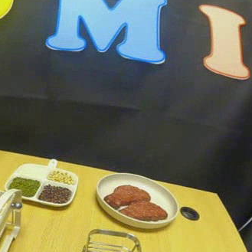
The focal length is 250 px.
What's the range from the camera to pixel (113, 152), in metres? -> It's about 0.770 m away.
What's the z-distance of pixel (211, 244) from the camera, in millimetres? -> The depth is 463 mm.
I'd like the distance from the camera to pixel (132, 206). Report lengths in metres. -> Roughly 0.510 m.
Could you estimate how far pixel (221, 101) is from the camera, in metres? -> Maybe 0.764 m.
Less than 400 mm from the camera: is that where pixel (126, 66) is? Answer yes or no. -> No
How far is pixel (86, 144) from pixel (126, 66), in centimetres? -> Estimated: 29.3 cm.
